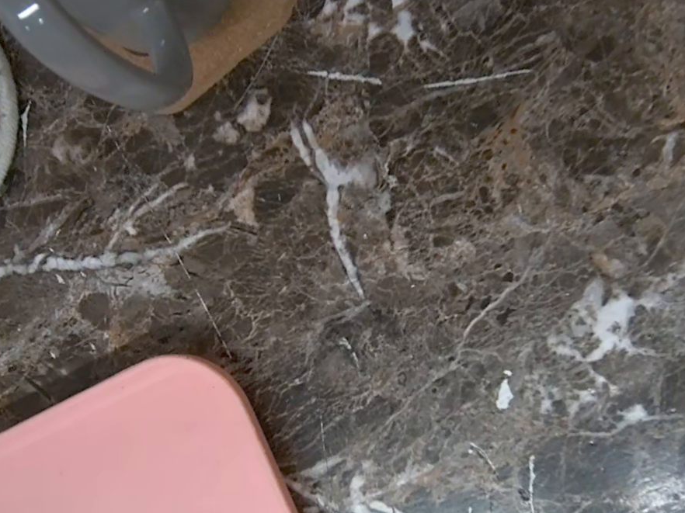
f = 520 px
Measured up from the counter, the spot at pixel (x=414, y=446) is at 0 mm.
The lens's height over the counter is 209 mm.
